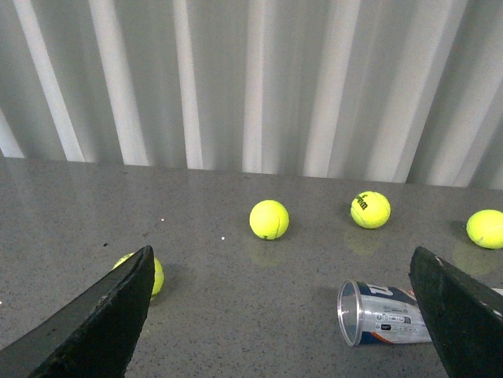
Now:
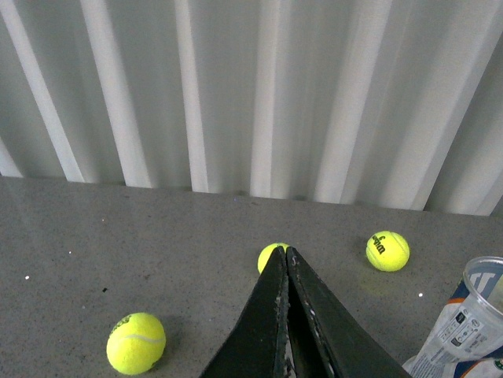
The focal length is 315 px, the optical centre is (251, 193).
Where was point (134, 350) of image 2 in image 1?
hidden
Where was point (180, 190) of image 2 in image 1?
[176, 167]
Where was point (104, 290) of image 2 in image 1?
[105, 245]
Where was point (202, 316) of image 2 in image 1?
[197, 264]
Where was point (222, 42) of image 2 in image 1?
[214, 22]
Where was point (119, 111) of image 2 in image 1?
[118, 89]
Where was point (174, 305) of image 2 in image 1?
[171, 256]
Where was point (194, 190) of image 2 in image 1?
[189, 167]
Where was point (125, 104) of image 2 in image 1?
[124, 82]
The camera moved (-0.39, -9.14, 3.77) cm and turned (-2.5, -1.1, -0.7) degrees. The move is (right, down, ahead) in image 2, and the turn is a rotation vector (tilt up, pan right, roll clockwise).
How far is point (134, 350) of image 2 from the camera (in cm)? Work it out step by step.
Match in image 1: hidden, so can't triangulate
Depth ≈ 35.3 cm
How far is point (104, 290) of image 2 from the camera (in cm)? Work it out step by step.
Match in image 1: (105, 245)
Lens distortion: small
Without the rotation = (105, 245) rotated by (2.5, 1.1, 0.7) degrees = (113, 229)
Disparity in y = 229 - 290 = -61 px
Pixels from centre = 229 - 193 = 36 px
Depth = (focal length * move down - pixels from centre * move ahead) / disparity = (315 * (-9.14) - 36 * 3.77) / (-61) = (-2879.1 - 135.72) / (-61) = -3014.82 / (-61) = 49.4 cm
